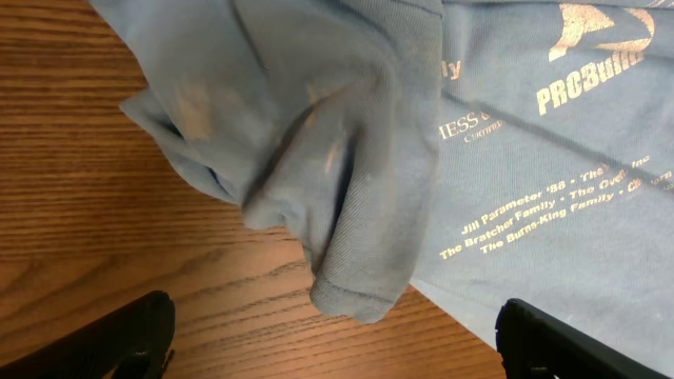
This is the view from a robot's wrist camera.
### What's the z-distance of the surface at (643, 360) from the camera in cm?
22.3 cm.

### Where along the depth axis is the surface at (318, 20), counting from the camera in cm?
11.9 cm.

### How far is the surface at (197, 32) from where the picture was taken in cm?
12.3 cm.

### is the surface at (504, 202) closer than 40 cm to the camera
Yes.

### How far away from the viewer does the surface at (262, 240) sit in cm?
16.7 cm.

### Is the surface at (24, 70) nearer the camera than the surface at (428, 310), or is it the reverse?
The surface at (24, 70).

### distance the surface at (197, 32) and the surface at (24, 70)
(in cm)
6.7 cm.

